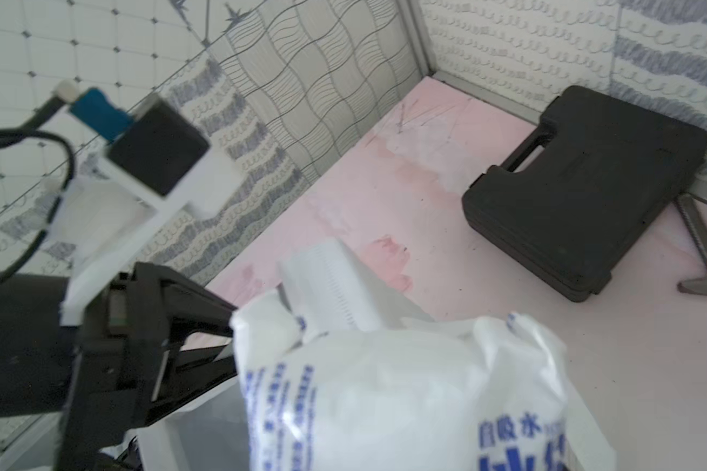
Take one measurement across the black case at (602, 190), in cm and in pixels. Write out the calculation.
Physical span ≈ 19.4 cm
Endpoints: (532, 132), (645, 226)
Span in the image = sqrt((645 - 532)^2 + (226 - 132)^2) = 147 px
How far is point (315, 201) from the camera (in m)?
0.67
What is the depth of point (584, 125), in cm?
46.6
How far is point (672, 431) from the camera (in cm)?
34.4
